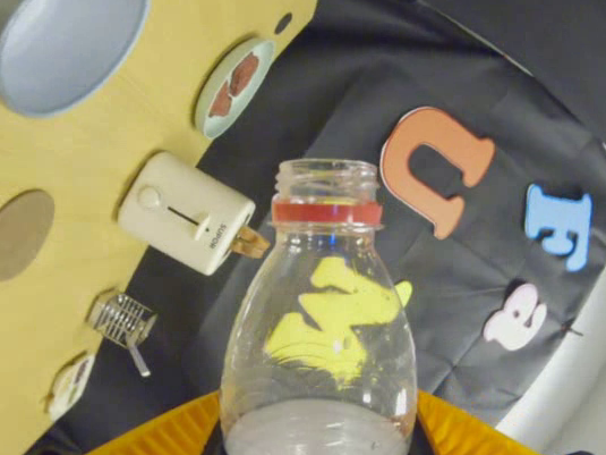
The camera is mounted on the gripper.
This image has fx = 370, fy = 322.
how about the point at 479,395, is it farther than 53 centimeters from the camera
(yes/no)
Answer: yes
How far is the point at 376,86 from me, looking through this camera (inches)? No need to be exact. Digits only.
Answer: 32
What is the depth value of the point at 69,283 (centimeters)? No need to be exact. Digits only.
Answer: 42
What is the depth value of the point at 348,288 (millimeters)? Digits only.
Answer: 98
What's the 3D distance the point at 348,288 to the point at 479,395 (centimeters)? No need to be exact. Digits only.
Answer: 127
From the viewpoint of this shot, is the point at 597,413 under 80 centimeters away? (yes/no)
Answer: no
